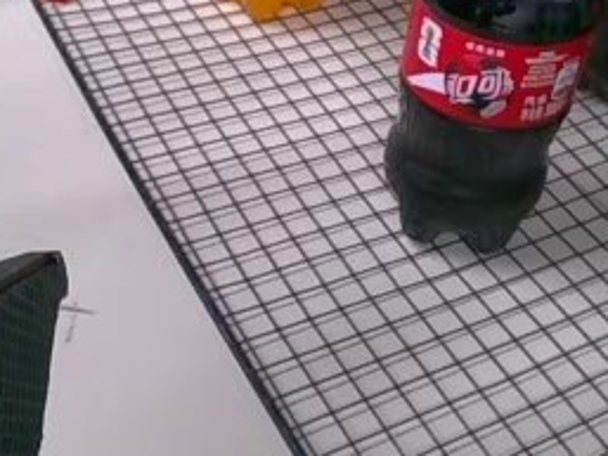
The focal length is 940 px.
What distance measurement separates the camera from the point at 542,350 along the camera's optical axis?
33.4 centimetres

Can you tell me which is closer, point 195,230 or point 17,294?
point 17,294

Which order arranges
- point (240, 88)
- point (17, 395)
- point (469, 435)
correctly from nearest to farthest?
1. point (17, 395)
2. point (469, 435)
3. point (240, 88)

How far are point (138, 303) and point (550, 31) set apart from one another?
168 mm

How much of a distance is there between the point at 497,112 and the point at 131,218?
14.6 cm

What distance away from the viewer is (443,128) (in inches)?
12.71

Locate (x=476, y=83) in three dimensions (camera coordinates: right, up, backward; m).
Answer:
(0.057, 0.047, -0.306)

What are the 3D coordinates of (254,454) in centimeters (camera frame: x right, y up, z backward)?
(-1.6, -7.1, -29.4)

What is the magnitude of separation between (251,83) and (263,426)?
184 millimetres

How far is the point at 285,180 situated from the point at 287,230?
0.029 m

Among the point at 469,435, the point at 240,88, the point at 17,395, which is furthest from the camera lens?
the point at 240,88

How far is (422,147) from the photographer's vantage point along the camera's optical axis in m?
0.333

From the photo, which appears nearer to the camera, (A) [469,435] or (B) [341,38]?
(A) [469,435]

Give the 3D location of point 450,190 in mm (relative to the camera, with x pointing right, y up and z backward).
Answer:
(54, 14, -342)

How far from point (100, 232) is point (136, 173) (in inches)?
1.38

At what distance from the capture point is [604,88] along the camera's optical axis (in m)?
0.421

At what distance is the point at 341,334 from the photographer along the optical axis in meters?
0.332

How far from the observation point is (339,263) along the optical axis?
1.166ft

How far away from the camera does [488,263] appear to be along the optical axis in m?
0.362

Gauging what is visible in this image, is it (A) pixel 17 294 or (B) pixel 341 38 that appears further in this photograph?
(B) pixel 341 38

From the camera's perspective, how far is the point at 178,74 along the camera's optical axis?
17.01 inches

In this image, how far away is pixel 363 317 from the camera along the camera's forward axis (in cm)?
33.8
